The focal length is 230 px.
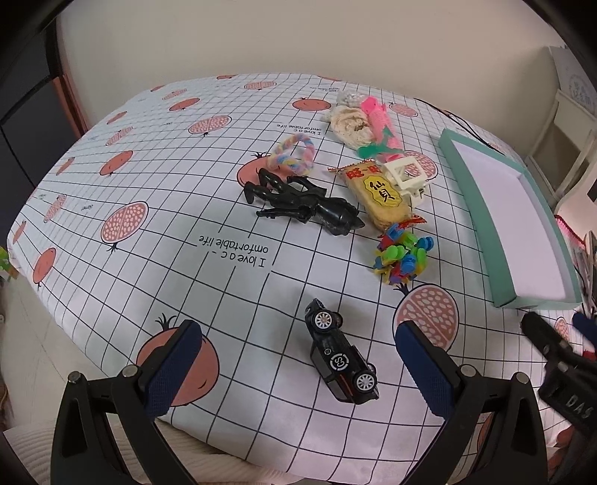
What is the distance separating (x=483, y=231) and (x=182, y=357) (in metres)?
0.28

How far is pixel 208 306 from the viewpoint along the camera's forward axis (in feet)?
0.53

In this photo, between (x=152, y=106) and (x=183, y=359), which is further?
(x=152, y=106)

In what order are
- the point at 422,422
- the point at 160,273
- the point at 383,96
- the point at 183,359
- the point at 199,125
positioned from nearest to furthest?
the point at 183,359, the point at 422,422, the point at 160,273, the point at 199,125, the point at 383,96

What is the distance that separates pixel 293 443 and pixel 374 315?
10.9cm

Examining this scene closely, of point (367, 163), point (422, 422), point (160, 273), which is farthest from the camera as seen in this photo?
point (367, 163)

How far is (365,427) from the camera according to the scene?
11.5 cm

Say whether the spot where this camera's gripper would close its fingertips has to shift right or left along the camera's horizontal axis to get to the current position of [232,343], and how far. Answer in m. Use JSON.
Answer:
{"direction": "left", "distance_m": 0.048}

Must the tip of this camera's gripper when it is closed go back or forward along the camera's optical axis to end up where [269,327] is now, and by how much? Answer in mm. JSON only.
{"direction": "forward", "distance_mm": 24}

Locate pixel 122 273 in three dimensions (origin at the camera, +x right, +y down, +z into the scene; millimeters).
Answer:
(-174, 20, 173)

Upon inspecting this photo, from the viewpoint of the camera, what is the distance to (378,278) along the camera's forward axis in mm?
176

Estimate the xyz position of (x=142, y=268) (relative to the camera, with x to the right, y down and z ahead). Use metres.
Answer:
(-0.147, 0.015, 0.177)

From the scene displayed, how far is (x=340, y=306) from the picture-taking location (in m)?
0.16

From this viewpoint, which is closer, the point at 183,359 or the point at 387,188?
the point at 183,359

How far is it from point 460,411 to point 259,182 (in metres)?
0.24

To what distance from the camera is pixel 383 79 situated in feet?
1.38

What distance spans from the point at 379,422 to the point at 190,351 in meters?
0.13

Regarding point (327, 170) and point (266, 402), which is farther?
point (327, 170)

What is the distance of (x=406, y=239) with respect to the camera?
5.93 inches

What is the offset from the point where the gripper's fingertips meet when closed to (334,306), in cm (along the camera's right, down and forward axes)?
(2.5, 0.4, 3.3)

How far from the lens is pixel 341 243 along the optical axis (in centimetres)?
19.3

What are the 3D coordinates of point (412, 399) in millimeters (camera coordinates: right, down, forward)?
(79, 103, 123)

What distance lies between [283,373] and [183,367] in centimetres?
7.6

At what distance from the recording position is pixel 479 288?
0.550 ft

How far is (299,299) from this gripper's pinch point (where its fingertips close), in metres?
0.04

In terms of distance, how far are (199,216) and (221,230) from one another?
3.3 cm

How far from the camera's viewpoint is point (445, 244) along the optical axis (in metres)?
0.19
